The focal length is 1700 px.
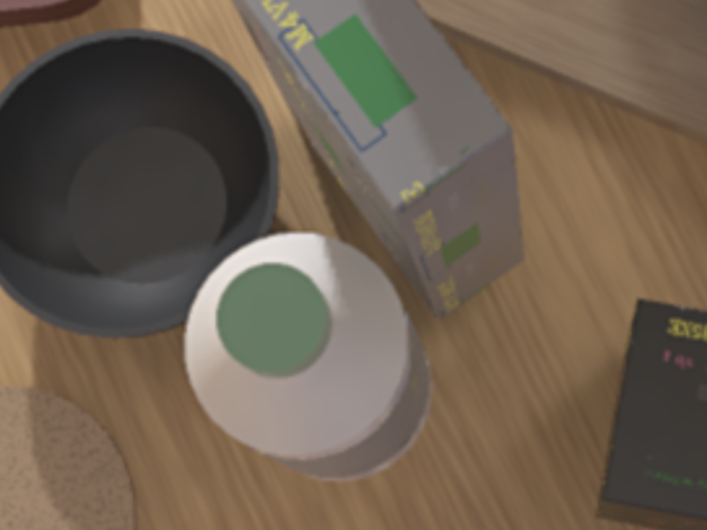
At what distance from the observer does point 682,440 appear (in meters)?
0.493

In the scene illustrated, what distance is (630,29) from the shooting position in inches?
23.76

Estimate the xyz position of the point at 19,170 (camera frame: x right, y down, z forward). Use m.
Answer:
(-0.119, -0.034, 0.614)

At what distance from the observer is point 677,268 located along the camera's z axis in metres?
0.598

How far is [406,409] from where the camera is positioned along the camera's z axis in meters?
0.536

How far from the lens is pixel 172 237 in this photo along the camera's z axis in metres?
0.618

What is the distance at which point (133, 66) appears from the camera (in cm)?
61.2

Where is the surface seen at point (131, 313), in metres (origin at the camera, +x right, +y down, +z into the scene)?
(-0.078, 0.017, 0.602)

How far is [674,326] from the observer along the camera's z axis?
1.640 ft

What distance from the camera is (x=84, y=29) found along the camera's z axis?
642 millimetres

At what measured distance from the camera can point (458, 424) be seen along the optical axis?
1.956ft
